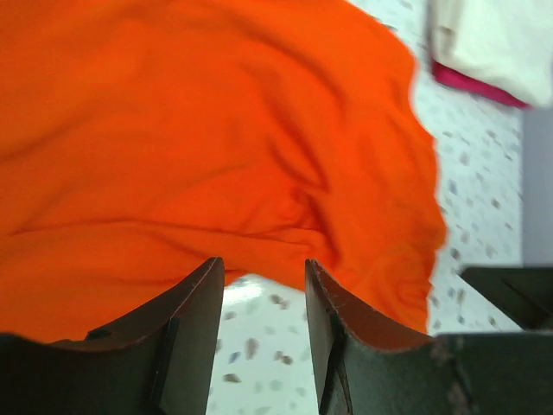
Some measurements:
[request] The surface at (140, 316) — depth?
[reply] about 84 mm
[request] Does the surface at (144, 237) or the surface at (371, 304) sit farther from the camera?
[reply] the surface at (371, 304)
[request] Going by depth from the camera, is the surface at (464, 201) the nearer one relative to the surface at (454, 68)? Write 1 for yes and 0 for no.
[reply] 0
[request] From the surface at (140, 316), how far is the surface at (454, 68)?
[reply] about 493 mm
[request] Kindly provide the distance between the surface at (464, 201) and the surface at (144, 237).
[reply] about 457 mm
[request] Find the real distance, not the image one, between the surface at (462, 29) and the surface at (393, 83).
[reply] about 121 mm
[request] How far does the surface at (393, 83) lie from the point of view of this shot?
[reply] about 411 mm
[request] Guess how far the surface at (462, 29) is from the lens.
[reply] about 425 mm
